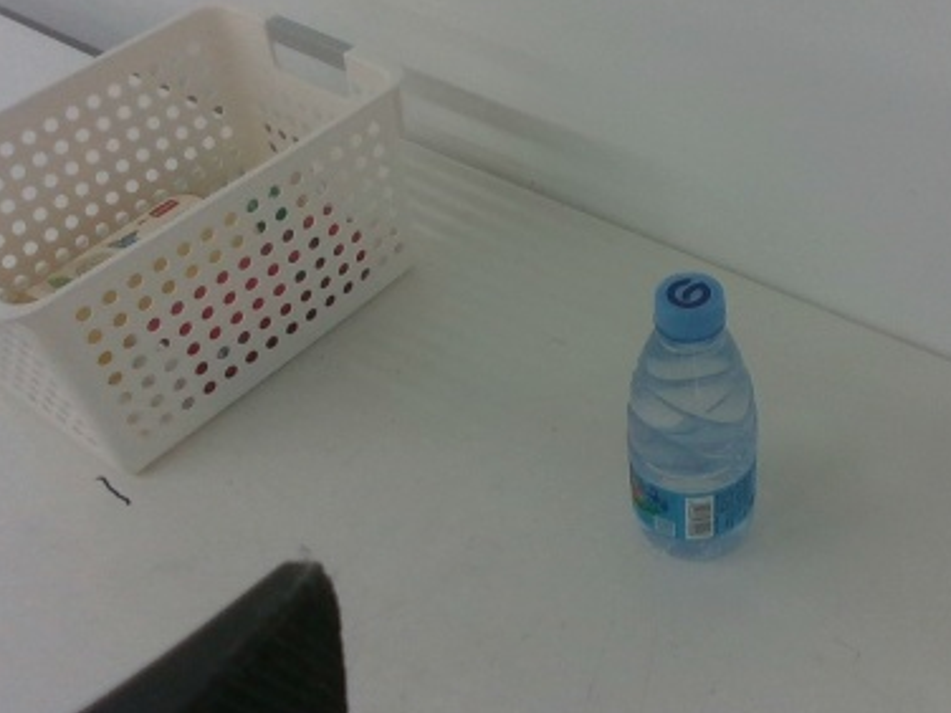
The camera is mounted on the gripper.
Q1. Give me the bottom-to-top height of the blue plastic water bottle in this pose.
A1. I'd say 16.5 cm.

